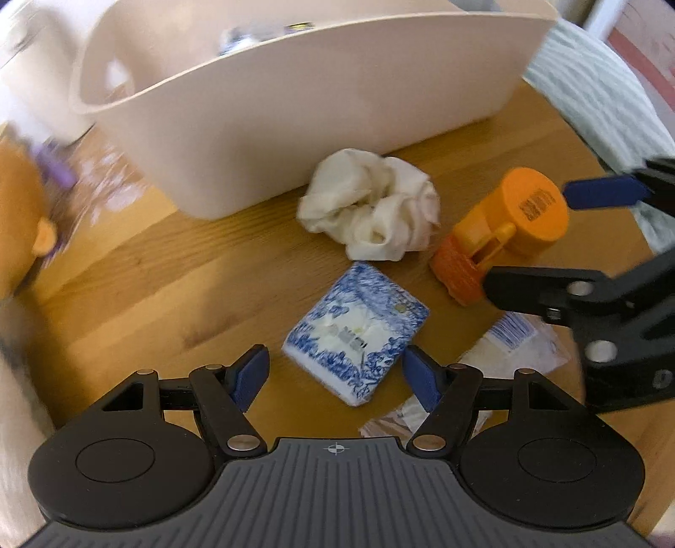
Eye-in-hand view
The distance between the camera and the orange bottle located at <506, 227> comes out to 10.2cm.
From the look of it, the table located at <139, 269> is 16.0cm from the camera.
Measured point to point, the orange bottle located at <506, 227> and the open beige container located at <295, 105> are 9.3cm apart.
In this image, the crumpled cream cloth located at <371, 204> is behind point <243, 110> by roughly 4.4cm.
